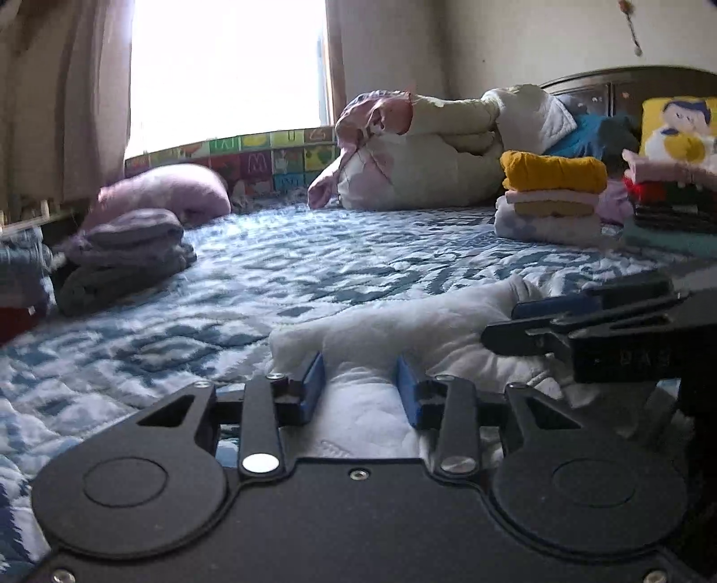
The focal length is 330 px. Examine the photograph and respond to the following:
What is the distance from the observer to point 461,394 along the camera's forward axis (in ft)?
0.29

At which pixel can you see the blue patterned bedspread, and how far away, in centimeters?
(278,268), 43.9 centimeters

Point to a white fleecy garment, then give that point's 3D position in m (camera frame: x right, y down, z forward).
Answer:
[403,332], at (0.021, 0.021, 0.158)

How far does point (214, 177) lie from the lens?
4.445ft

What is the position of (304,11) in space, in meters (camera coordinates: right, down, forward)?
(-0.343, -1.708, 1.509)

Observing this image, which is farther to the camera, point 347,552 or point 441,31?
point 441,31

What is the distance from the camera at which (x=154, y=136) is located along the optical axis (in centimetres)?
143.9

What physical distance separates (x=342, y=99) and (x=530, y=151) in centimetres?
121.8

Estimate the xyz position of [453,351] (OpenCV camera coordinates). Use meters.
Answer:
(0.045, 0.031, 0.155)

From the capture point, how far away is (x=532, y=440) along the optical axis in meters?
0.06

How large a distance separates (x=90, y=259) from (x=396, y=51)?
205.7 cm

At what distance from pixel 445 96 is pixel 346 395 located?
223.7cm

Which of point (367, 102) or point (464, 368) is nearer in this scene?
point (464, 368)

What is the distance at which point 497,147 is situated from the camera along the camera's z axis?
0.95 meters

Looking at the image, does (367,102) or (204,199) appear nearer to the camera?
(367,102)

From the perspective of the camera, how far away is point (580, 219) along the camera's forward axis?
0.47 m

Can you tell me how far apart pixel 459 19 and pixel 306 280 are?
213.7 centimetres

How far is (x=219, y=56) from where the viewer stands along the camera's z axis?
1.43 m

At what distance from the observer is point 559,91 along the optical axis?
41.56 inches
